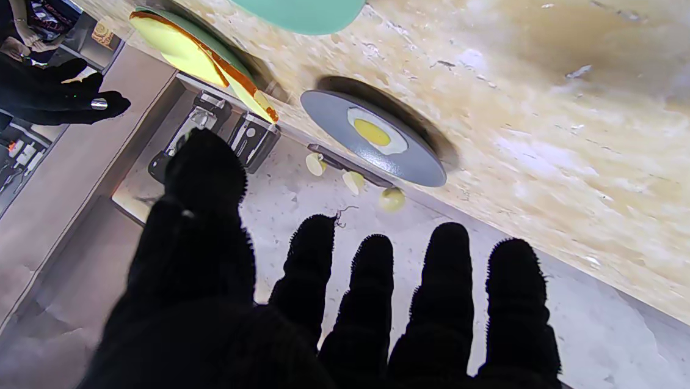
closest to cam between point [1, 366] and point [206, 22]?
point [206, 22]
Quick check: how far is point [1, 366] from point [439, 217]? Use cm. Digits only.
92.5
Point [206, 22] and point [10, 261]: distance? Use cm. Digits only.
75.7
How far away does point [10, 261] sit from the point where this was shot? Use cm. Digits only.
70.1
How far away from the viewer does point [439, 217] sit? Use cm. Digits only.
58.2
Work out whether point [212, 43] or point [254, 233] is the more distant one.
point [254, 233]
